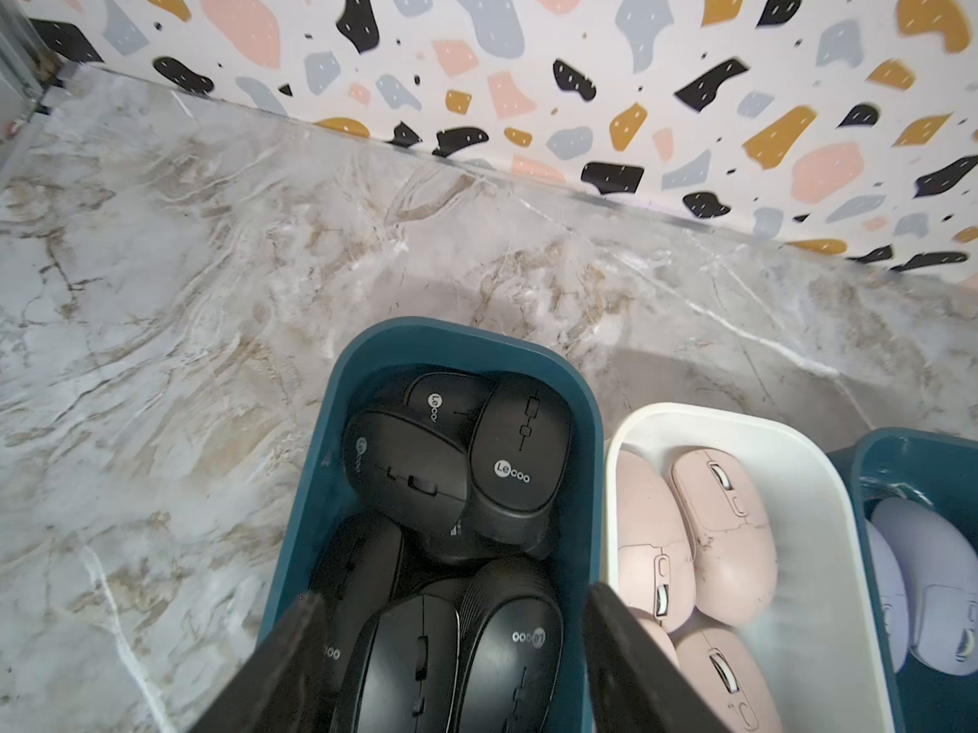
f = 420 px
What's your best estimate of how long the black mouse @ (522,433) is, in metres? close to 0.095 m
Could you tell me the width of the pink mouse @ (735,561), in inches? Close to 2.0 in.
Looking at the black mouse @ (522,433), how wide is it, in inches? Something like 2.2 in.
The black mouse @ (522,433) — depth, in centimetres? Depth: 25.4 cm.
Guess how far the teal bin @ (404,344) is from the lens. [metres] It's 0.272 m away.
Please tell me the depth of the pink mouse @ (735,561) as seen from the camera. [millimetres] 270 mm from the camera.
